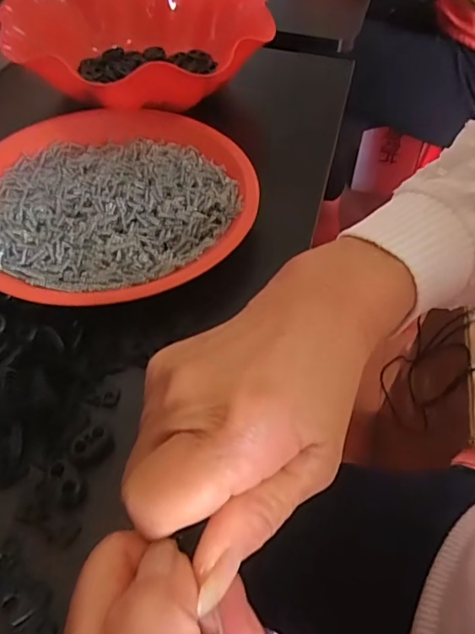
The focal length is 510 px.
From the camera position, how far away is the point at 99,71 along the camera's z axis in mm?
448

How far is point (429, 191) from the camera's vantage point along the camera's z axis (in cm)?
24.5

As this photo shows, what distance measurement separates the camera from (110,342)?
28.9 cm

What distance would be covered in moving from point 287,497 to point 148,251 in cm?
18.9

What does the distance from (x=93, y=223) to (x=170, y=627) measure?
249 millimetres

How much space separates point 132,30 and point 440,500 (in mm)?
562

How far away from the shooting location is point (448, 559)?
1.142 feet

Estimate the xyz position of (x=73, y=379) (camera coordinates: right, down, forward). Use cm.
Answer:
(-8.5, 3.2, 27.3)

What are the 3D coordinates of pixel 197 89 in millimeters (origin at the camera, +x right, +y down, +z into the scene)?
(-31, -176, 385)

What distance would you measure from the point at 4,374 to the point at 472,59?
0.831 m

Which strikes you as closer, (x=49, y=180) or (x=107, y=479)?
(x=107, y=479)

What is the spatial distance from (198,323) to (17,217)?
138 millimetres

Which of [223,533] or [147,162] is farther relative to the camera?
[147,162]

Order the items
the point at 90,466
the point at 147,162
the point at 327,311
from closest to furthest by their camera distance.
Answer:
the point at 327,311
the point at 90,466
the point at 147,162

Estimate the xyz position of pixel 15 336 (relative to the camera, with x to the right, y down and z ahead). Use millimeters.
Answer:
(-122, 10, 286)

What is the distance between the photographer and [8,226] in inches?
12.63

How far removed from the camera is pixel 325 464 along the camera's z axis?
0.185 m

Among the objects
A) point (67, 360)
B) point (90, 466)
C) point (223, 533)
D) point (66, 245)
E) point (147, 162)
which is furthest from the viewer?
point (147, 162)

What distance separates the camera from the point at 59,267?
0.304 meters

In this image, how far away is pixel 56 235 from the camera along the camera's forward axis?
32.8cm

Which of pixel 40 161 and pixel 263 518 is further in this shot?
pixel 40 161

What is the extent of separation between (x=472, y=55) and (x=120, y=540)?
2.946 ft

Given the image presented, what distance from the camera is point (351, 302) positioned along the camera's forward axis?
213mm
